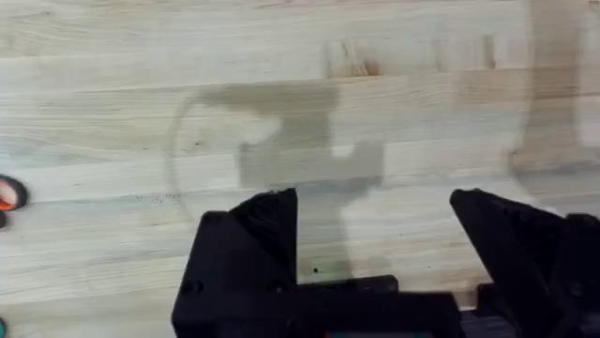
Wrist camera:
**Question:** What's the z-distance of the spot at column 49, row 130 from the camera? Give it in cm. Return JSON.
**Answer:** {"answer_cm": 43.9}

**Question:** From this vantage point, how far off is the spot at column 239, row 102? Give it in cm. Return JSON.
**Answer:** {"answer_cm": 45.4}

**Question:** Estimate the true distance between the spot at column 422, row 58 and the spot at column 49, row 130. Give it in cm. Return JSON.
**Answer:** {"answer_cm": 50.1}

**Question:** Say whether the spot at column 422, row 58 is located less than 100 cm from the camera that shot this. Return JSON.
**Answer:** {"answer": true}

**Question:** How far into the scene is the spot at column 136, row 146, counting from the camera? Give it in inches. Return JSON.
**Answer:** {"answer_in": 17.8}

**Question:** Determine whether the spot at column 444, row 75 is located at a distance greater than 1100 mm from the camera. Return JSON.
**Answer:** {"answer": false}

